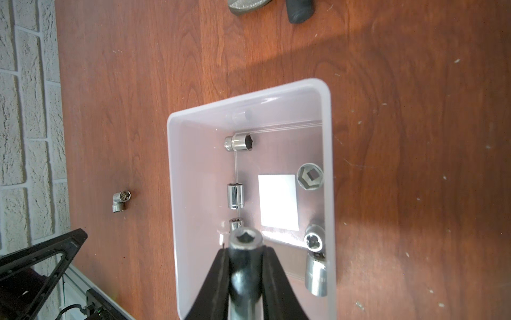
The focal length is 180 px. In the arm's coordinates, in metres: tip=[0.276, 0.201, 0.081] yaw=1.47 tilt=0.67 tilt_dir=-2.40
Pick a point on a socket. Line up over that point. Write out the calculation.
Socket: pixel (245, 240)
Spot straight below the gripper: (290, 217)
Gap right in the image: about 0.006 m (as if seen from straight overhead; perspective puts the point's pixel left of the landing spot)
Gap up in the image: about 0.017 m (as if seen from straight overhead; perspective puts the point's pixel below the landing spot)
Image right, in the arm's axes = (cos(yaw), sin(yaw)) = (cos(1.47), sin(1.47)) = (0.101, 0.995)
Image up, in the arm's axes = (-sin(yaw), cos(yaw)) = (-0.995, 0.101)
Move = gap right * image right + gap up * image up = 0.006 * (0.101, 0.995) + 0.017 * (-0.995, 0.101) = (-0.016, 0.008) m
New position = tip + move = (0.276, 0.201) + (-0.016, 0.008) = (0.260, 0.209) m
Length of the move = sqrt((-0.016)^2 + 0.008^2) = 0.018 m
Lined up before the move (within 0.02 m)? 0.018 < 0.02, so yes
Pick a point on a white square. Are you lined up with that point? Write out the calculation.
White square: pixel (279, 203)
Spot straight below the gripper: (290, 217)
Gap right in the image: about -0.010 m
Gap up in the image: about 0.010 m
Image right, in the arm's axes = (cos(yaw), sin(yaw)) = (cos(1.47), sin(1.47)) = (0.101, 0.995)
Image up, in the arm's axes = (-sin(yaw), cos(yaw)) = (-0.995, 0.101)
Move = gap right * image right + gap up * image up = -0.010 * (0.101, 0.995) + 0.010 * (-0.995, 0.101) = (-0.011, -0.009) m
New position = tip + move = (0.276, 0.201) + (-0.011, -0.009) = (0.265, 0.192) m
Length of the move = sqrt((-0.011)^2 + (-0.009)^2) = 0.014 m
Lined up (within 0.02 m)? 0.014 < 0.02, so yes
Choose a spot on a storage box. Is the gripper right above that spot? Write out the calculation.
Storage box: pixel (193, 171)
Spot straight below the gripper: (290, 217)
Gap right in the image: about -0.064 m
Gap up in the image: about 0.038 m
Image right, in the arm's axes = (cos(yaw), sin(yaw)) = (cos(1.47), sin(1.47)) = (0.101, 0.995)
Image up, in the arm's axes = (-sin(yaw), cos(yaw)) = (-0.995, 0.101)
Move = gap right * image right + gap up * image up = -0.064 * (0.101, 0.995) + 0.038 * (-0.995, 0.101) = (-0.044, -0.060) m
New position = tip + move = (0.276, 0.201) + (-0.044, -0.060) = (0.232, 0.141) m
Length of the move = sqrt((-0.044)^2 + (-0.060)^2) = 0.074 m
Lined up (within 0.02 m)? 0.074 >= 0.02, so no
